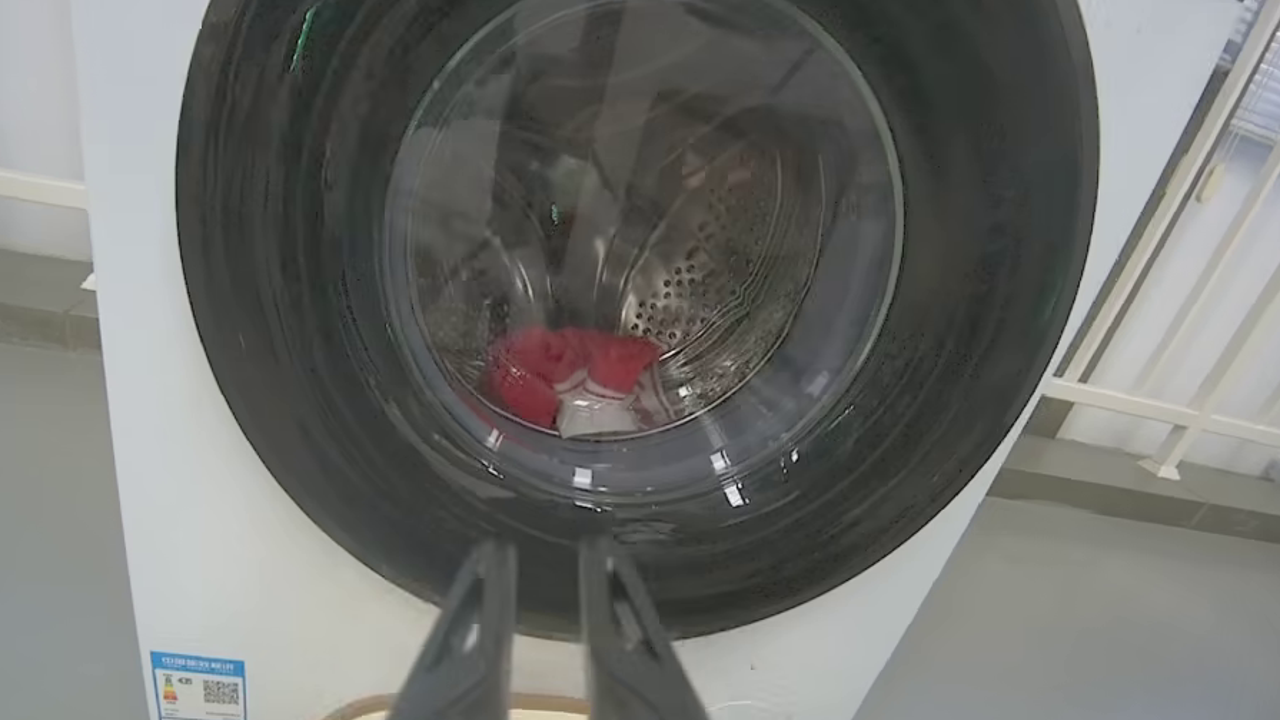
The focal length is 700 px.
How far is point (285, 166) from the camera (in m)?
0.325
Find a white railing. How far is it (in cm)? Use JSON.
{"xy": [1244, 390], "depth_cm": 118.1}
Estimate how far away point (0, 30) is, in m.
0.859
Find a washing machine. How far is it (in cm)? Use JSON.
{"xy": [722, 321], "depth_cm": 49.5}
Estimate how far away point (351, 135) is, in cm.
33.3
